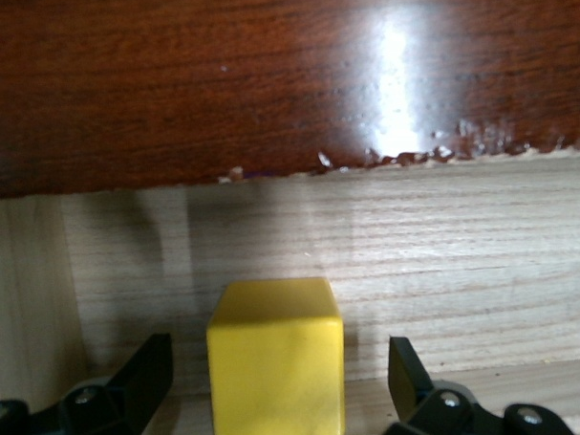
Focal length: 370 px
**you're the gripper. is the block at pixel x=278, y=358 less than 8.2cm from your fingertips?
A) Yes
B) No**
A)

